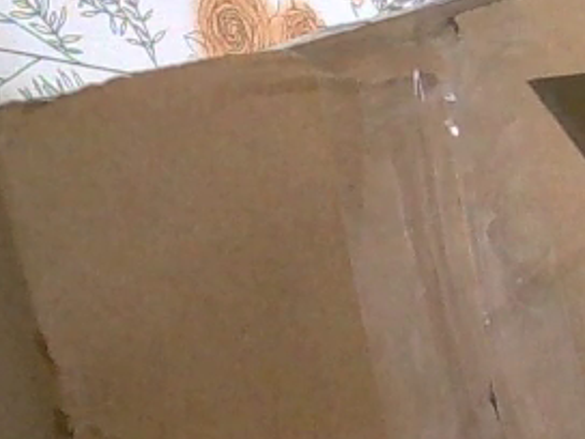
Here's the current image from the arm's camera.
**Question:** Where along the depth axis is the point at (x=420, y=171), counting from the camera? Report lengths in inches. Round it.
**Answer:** 4 in.

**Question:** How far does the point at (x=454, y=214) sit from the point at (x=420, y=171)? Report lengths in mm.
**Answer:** 9 mm.

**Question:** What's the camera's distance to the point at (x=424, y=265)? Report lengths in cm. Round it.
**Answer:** 11 cm.

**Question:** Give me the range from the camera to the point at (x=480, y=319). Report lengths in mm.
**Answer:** 118 mm.

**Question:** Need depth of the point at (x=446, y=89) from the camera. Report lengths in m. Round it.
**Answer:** 0.11 m.

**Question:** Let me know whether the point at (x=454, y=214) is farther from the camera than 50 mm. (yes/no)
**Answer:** Yes.

